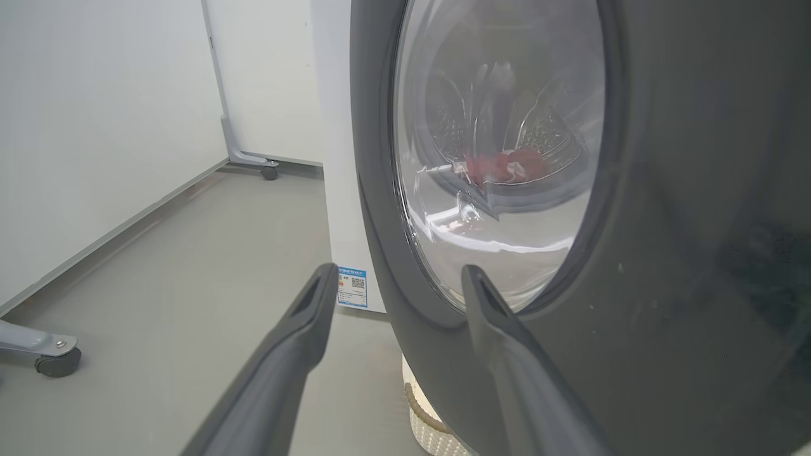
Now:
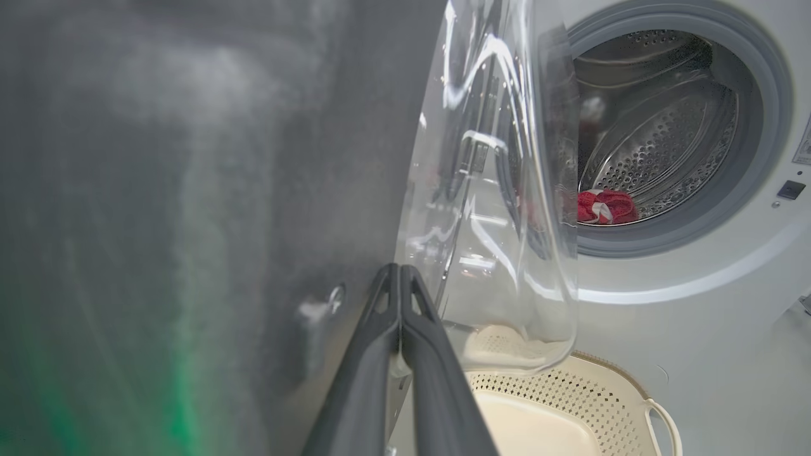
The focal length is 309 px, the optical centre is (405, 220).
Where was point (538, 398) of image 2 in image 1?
hidden
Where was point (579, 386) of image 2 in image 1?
hidden
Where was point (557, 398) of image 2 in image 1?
hidden
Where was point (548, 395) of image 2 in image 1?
hidden
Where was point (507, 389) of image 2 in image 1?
hidden
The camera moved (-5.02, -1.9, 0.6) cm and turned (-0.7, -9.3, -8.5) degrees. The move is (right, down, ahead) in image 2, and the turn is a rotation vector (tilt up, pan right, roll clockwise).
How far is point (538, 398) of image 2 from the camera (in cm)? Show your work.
In image 1: hidden, so can't triangulate
Depth: about 52.6 cm
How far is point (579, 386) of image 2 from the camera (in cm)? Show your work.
In image 1: hidden, so can't triangulate
Depth: about 51.3 cm
